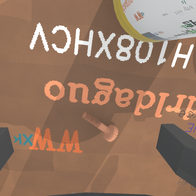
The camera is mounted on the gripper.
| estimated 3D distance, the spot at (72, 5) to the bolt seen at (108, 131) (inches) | 3.9 |
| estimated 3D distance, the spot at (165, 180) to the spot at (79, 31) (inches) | 7.2 |
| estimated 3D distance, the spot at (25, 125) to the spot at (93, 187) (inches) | 4.2 |
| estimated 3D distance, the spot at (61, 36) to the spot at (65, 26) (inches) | 0.3 |
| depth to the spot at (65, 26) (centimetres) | 8.9 |
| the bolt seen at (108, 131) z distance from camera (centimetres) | 11.2 |
